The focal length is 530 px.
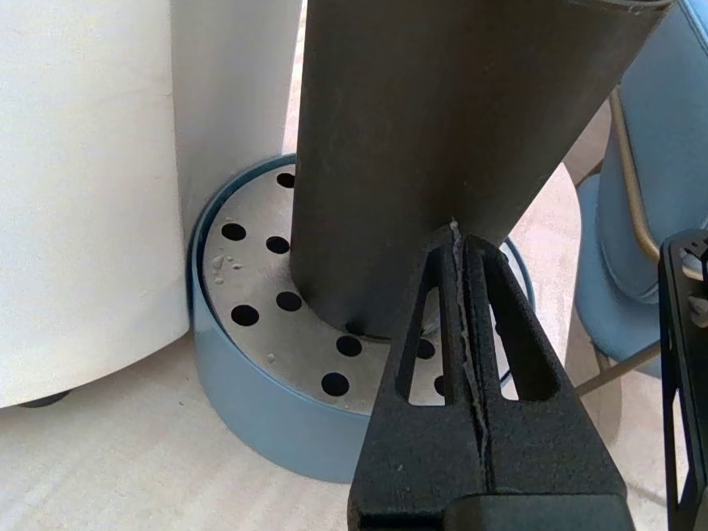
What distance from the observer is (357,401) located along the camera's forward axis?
0.158 m

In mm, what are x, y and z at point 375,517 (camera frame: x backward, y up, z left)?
(-70, -33, -3)

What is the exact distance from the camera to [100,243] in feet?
0.482

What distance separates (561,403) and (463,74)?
0.205ft

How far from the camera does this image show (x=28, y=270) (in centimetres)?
14.1

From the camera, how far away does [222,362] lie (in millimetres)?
175

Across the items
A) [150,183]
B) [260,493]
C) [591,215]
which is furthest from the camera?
[591,215]

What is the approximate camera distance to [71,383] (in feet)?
0.592

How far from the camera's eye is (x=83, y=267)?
0.149m

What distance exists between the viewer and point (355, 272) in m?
0.147

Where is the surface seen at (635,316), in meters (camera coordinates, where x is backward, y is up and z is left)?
(-0.733, -0.074, -0.410)

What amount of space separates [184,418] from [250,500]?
39 mm

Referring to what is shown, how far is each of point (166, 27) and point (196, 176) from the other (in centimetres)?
5.9

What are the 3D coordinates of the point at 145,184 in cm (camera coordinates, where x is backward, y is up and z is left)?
(-14.4, 2.1, 5.4)

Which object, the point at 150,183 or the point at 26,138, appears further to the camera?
the point at 150,183

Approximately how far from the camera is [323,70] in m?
0.121

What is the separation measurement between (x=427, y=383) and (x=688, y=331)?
0.893ft

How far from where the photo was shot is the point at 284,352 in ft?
0.546

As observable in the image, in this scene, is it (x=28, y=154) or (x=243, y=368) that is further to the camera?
(x=243, y=368)

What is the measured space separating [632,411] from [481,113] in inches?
48.70

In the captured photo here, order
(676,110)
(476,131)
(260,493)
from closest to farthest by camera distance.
(476,131), (260,493), (676,110)

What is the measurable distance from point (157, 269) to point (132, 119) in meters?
0.055
